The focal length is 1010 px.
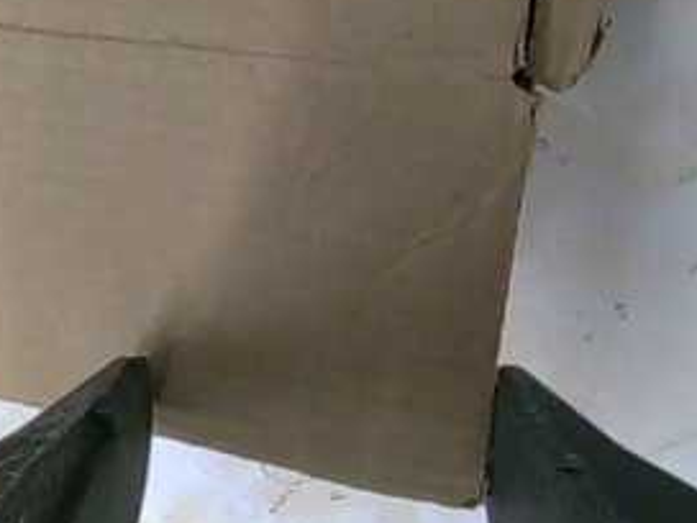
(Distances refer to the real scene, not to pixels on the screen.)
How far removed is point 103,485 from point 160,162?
0.046 meters

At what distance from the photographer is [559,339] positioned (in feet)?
0.666

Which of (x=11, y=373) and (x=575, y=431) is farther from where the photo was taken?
(x=11, y=373)

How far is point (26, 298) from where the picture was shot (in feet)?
0.493

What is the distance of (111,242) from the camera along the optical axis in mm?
144

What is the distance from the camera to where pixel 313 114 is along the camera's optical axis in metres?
0.131

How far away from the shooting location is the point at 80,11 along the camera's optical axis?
0.136 meters

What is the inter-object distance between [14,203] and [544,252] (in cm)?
10.2

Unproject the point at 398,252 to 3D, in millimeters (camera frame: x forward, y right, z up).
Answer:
(133, 7, 1)

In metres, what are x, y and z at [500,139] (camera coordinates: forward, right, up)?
(0.126, 0.019, 0.015)

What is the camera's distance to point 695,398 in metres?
0.199

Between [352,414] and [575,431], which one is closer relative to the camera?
[575,431]

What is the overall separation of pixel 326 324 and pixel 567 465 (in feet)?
0.151

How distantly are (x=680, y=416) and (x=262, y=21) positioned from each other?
122mm

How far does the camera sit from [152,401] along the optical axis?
0.146 metres

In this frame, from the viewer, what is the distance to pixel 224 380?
0.475ft

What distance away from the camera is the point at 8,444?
4.20 inches

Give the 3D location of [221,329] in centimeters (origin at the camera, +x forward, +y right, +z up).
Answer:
(14.3, -1.8, -1.0)

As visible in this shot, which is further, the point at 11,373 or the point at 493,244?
the point at 11,373

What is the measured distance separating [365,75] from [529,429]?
4.8cm

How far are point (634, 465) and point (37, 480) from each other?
0.059 metres
